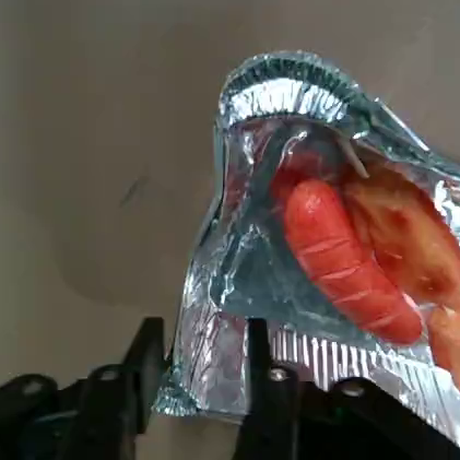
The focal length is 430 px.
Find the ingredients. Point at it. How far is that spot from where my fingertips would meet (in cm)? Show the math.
Where the fingertips would meet: at (206, 341), depth ≈ 15.6 cm
Ingredients: at (369, 262), depth ≈ 18.1 cm
Ahead = object depth - fingertip depth = 18.1 - 15.6 = 2.5 cm
Right of the fingertips ≈ 6.8 cm
Down from the fingertips ≈ -2.5 cm
Distance = sqrt(ahead^2 + right^2 + down^2) = sqrt(2.5^2 + 6.8^2 + (-2.5)^2) = 7.7 cm
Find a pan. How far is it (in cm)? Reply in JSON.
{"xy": [255, 252], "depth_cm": 18.3}
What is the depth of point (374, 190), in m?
0.171
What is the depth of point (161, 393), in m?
0.171
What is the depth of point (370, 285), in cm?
18.2
